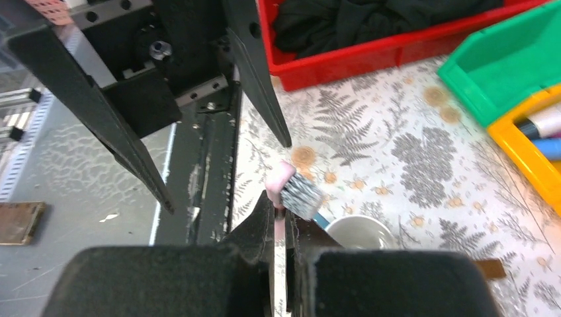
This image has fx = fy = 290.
What is the distance between the surface at 528,182 and the surface at 147,140, measured point to point in cm? A rough figure will do. Digits only. Answer: 62
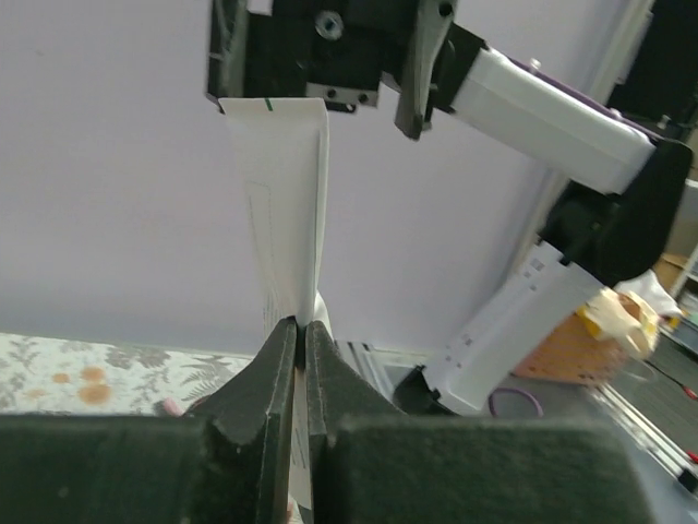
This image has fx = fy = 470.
What is the distance between the surface at 524,225 and the surface at 657,451, measured point to point in cm? A rough figure will do. Digits only. Answer: 43
